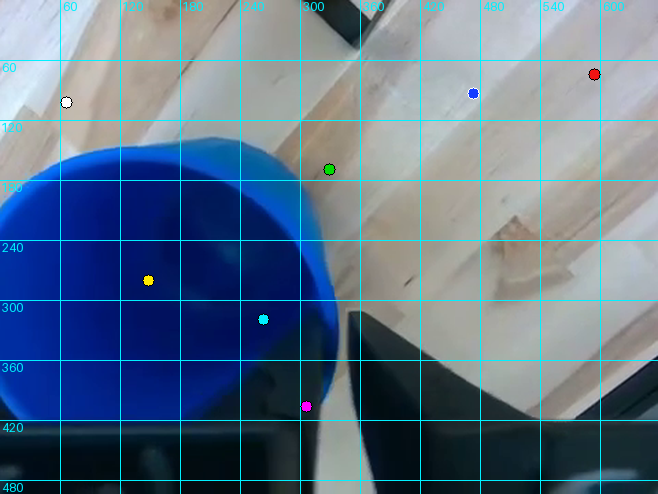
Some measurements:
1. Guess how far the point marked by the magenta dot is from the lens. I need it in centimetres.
~6.1 cm.
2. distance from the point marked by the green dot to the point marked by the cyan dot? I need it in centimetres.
~6.8 cm.
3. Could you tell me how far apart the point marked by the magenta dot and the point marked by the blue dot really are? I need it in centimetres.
~15.8 cm.
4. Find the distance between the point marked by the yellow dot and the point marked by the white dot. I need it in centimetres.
~8.0 cm.
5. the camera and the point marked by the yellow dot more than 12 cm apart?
Yep.
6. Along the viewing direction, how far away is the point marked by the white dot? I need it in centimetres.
~17.1 cm.
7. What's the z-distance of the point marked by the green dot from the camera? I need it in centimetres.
~18.8 cm.
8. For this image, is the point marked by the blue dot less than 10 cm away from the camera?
Nope.
